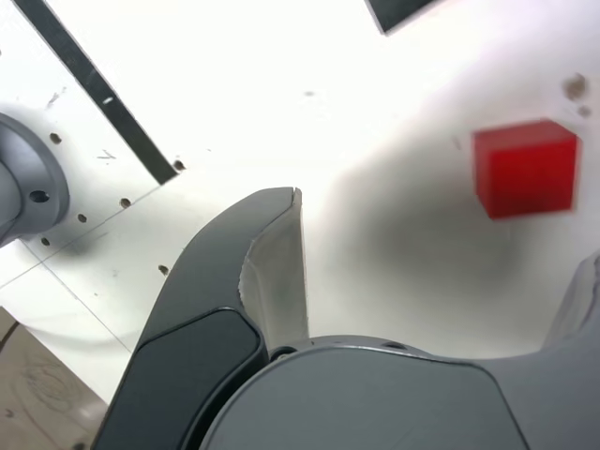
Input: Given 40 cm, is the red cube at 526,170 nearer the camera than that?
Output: Yes.
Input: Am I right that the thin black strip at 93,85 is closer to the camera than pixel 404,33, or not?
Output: No.
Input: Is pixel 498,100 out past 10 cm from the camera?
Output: Yes.
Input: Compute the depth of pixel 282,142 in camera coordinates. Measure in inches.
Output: Approximately 9.6 in.
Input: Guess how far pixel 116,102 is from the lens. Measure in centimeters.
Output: Approximately 25.6 cm.
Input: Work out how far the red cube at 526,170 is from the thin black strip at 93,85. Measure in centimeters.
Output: Approximately 27.7 cm.
